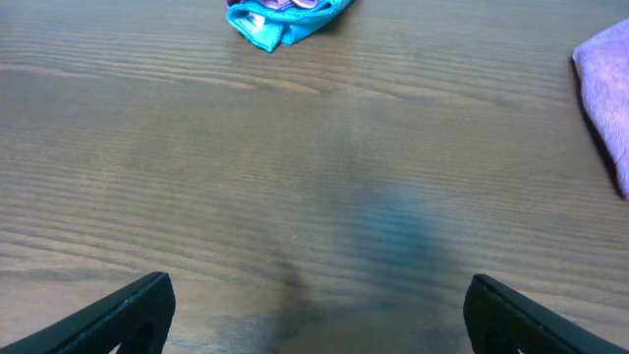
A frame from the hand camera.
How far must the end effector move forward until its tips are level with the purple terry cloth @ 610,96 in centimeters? 19.7
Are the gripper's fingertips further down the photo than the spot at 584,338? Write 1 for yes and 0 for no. 0
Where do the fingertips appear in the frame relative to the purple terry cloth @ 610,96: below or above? below
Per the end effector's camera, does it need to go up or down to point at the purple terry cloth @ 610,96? up
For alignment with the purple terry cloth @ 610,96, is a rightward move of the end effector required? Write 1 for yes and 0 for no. 1
